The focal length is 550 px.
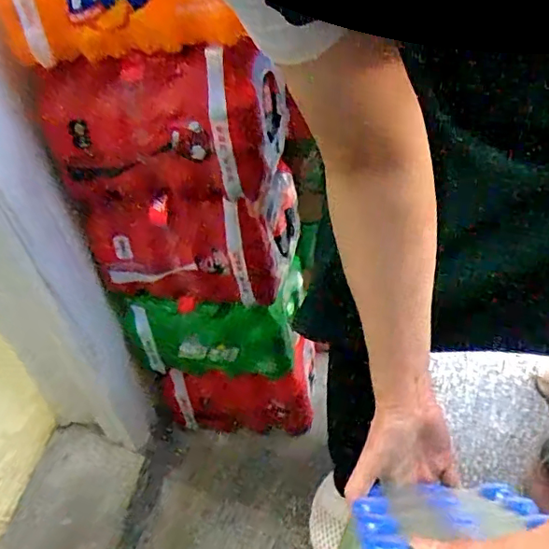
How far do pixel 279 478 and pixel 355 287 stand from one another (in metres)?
0.516

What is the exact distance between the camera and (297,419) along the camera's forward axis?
0.911 m

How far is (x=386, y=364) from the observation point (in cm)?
51.2

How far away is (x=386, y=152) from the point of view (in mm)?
466

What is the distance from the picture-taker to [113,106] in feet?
1.939

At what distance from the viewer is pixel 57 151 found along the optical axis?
2.114 feet

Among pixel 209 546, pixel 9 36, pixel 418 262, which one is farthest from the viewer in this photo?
pixel 209 546

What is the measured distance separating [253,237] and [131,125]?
0.614ft

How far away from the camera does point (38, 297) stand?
30.73 inches

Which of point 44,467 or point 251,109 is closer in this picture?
point 251,109

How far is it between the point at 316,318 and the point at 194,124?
37.2 cm

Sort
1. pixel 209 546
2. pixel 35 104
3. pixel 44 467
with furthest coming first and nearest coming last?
pixel 44 467 → pixel 209 546 → pixel 35 104

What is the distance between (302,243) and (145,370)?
32.4 centimetres

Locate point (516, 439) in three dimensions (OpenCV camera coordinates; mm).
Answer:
(393, 267, 900)

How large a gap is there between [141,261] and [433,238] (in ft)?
1.321

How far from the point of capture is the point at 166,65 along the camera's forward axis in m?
0.558

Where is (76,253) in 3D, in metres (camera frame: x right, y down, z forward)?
(-0.261, -0.028, 0.730)

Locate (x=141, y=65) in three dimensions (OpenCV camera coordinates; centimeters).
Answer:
(-13.4, -21.0, 55.8)

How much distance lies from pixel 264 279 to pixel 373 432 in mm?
254

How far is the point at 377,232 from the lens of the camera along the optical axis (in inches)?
19.29

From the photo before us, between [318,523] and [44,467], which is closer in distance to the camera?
[318,523]

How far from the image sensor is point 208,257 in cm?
69.1

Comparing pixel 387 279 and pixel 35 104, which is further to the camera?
pixel 35 104
